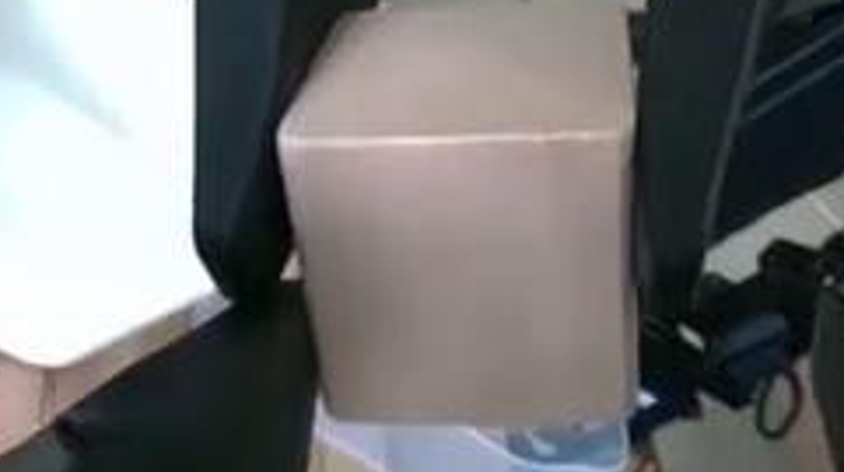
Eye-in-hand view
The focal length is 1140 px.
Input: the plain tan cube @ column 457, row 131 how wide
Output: 1.2in or so.
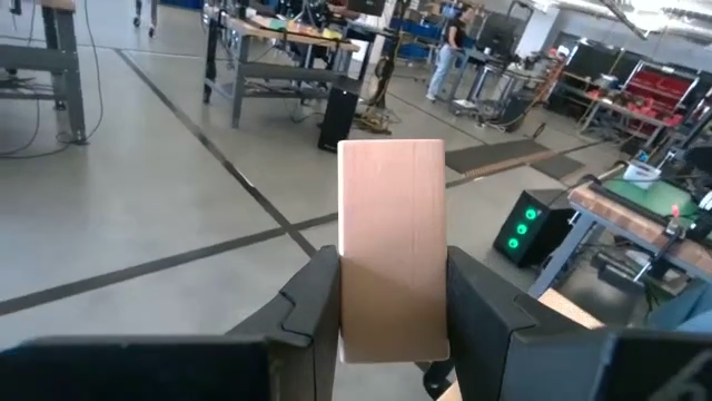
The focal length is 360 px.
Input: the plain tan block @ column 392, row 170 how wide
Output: 1.2in or so.
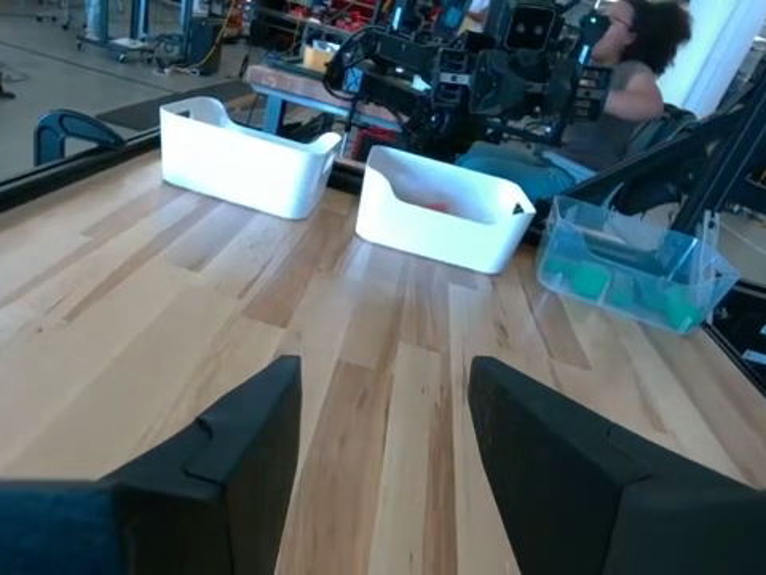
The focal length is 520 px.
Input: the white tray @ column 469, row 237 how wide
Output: 7.1in or so.
